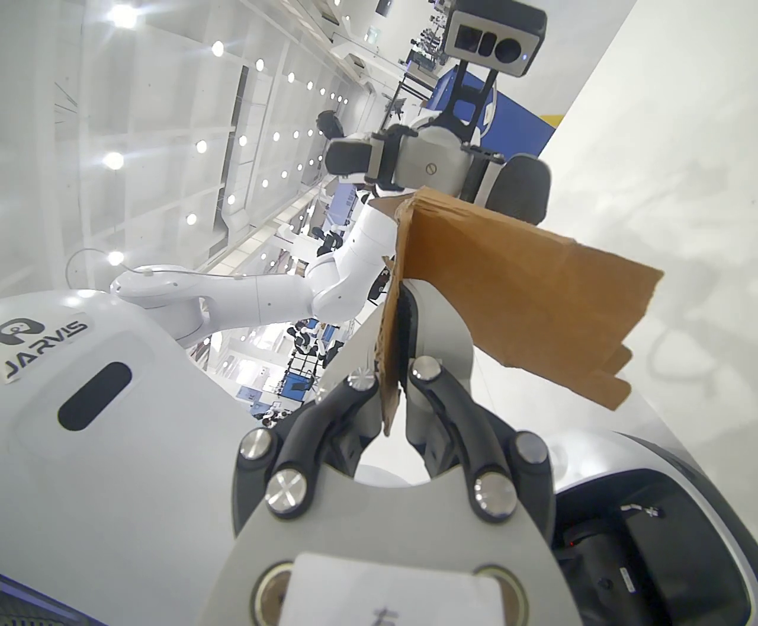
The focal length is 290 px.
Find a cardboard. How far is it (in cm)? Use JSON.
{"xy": [535, 303], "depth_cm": 12.9}
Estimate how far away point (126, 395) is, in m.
0.235
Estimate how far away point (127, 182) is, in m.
3.804
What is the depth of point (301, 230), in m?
6.202
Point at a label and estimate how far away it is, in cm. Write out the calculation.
Position in the image: (327, 592)
Edges: (287, 589), (499, 589)
Size in the image = 499 - 287 = 212 px
Physical size ≈ 3.5 cm
Distance from the camera = focal length · physical size / size in the image = 290 · 3.5 / 212 = 4.8 cm
